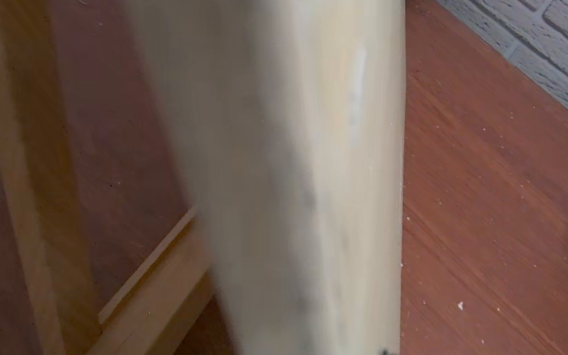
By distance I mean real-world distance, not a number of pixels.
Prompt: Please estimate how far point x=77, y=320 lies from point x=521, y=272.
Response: 13.6 inches

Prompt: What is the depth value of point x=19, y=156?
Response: 6.7 inches

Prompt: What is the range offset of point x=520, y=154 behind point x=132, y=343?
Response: 10.2 inches

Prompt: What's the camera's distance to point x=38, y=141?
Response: 6.8 inches

